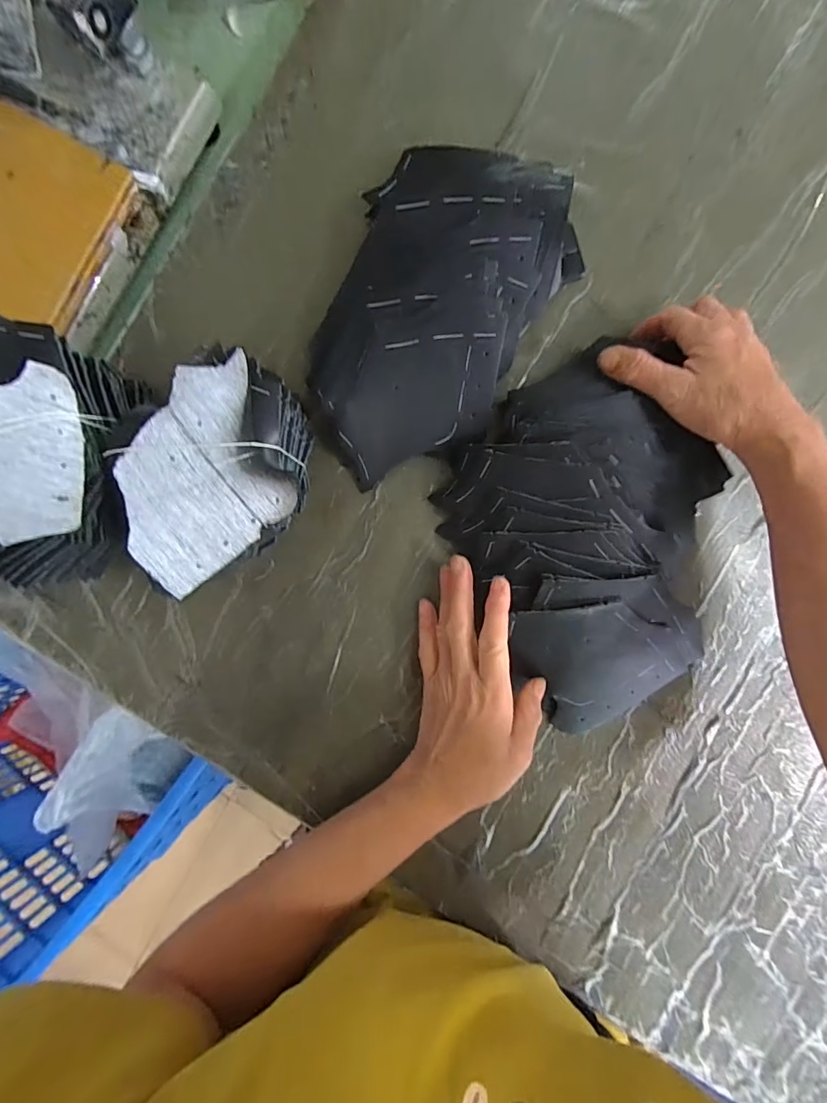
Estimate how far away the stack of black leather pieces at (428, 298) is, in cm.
33.7
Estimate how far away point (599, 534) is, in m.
0.306
